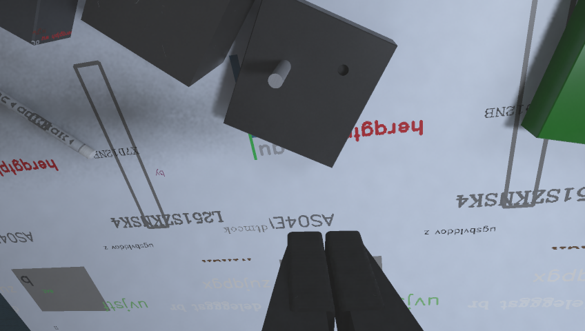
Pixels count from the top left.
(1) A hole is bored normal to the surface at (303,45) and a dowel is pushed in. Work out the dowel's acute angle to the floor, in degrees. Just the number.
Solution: 90
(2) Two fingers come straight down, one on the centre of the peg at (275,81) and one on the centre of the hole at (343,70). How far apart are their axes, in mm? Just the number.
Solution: 29
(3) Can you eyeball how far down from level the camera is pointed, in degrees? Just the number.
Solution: 60
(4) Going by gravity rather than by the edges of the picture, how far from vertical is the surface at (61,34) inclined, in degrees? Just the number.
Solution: 0
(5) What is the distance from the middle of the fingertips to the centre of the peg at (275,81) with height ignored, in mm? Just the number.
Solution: 37
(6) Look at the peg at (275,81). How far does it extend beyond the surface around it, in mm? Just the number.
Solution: 28
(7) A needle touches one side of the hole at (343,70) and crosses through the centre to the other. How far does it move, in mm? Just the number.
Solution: 6
